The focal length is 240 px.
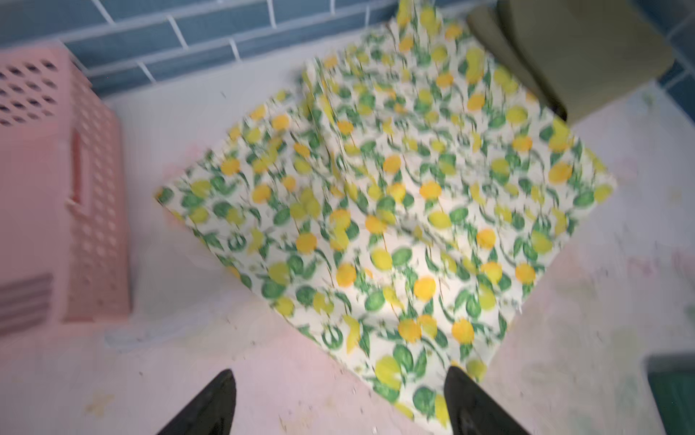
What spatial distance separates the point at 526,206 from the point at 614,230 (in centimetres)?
13.0

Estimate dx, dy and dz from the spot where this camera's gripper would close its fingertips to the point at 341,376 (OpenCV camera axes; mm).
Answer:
(3, 81, 149)

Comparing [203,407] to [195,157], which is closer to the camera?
[203,407]

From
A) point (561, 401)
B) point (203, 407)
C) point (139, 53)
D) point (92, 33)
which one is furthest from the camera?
point (139, 53)

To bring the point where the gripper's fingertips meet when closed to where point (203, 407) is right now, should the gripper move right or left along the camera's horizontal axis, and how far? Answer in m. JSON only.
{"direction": "left", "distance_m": 0.040}

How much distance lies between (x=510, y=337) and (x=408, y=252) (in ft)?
0.459

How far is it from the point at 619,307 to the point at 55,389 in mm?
598

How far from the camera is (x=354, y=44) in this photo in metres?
0.365

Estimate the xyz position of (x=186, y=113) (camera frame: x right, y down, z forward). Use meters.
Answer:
(-0.194, -0.144, 0.310)

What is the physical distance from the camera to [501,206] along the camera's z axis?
0.295m

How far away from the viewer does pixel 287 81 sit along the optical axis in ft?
1.105

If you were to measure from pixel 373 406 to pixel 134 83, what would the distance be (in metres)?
0.460

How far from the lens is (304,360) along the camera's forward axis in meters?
0.245

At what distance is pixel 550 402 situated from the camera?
0.822 ft

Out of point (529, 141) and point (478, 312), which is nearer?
point (478, 312)

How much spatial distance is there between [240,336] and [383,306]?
149 millimetres

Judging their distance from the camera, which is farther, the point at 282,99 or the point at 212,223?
the point at 282,99

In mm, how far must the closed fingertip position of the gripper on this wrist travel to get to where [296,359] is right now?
169

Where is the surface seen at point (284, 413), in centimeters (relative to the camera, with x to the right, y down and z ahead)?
(-5.2, 15.8, 23.1)

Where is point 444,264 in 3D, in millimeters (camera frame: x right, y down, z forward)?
(118, 32, 273)

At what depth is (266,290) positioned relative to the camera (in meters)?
0.257

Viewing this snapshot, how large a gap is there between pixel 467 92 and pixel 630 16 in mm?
242

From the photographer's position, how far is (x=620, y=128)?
359mm

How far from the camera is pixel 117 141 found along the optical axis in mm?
287

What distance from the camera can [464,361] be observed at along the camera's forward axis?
0.812ft

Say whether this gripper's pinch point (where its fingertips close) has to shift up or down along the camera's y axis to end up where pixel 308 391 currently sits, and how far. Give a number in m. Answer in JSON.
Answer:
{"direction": "down", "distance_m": 0.091}

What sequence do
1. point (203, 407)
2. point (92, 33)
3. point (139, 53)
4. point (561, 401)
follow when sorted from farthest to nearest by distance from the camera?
point (139, 53) → point (92, 33) → point (561, 401) → point (203, 407)
